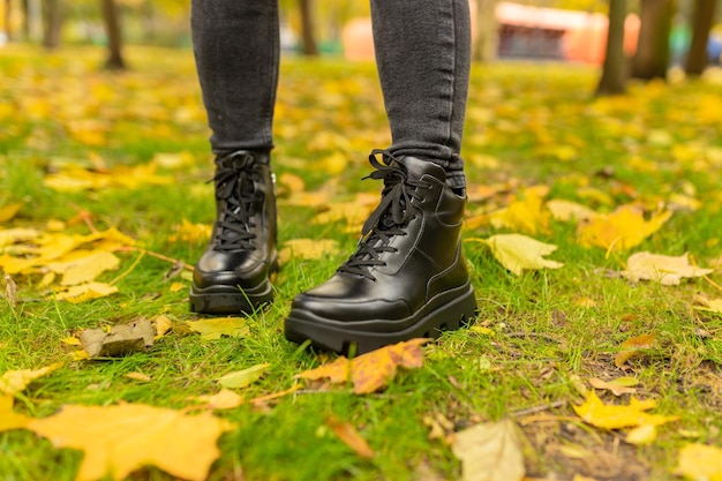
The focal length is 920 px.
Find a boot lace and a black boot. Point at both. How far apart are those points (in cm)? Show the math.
Boot lace: at (384, 215), depth: about 107.5 cm
Black boot: at (393, 269), depth: about 103.5 cm
Offset in the image plane: about 6.3 cm
Depth offset = 107.5 - 103.5 = 4.0 cm
Distance = sqrt(offset in the image plane^2 + depth offset^2) = sqrt(6.3^2 + 4.0^2) = 7.5 cm
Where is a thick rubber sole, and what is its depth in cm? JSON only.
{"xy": [380, 339], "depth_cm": 100.1}
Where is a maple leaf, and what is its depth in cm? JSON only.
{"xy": [370, 367], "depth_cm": 94.9}
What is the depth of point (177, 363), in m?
1.020
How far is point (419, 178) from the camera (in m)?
1.055
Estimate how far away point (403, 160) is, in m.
1.066
